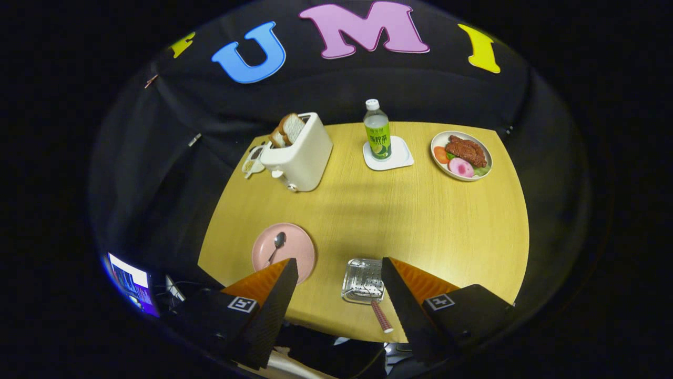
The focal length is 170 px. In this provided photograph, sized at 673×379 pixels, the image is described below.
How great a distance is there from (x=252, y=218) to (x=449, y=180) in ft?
2.049

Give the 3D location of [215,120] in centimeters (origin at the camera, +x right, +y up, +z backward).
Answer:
(-75.9, 52.8, -73.3)

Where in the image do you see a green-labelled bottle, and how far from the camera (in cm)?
[377,131], 38.9 cm

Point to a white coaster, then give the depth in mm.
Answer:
(399, 155), 486 mm

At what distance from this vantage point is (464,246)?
0.300 metres

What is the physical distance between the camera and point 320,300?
33.2 centimetres

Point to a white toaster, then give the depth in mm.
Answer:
(301, 155), 408 mm

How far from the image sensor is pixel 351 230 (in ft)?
1.349

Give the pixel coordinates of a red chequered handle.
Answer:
(381, 316)

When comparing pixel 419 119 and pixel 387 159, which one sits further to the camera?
pixel 419 119

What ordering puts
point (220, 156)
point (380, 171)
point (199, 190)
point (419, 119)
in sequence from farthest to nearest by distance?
point (220, 156) > point (199, 190) > point (419, 119) > point (380, 171)

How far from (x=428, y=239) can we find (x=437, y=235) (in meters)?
0.026

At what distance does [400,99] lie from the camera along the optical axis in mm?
534

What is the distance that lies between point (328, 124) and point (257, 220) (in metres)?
0.562

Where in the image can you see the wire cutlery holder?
(362,278)

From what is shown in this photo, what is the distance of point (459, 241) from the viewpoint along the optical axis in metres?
0.311

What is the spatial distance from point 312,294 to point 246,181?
22.54 inches

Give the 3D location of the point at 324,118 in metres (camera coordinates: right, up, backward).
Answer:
(-0.078, 0.402, -0.703)

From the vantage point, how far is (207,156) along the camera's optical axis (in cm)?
83.9

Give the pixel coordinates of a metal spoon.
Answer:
(278, 244)

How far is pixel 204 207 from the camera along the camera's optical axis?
0.847 m

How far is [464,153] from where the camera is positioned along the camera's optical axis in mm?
386

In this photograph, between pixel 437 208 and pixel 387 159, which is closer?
pixel 437 208
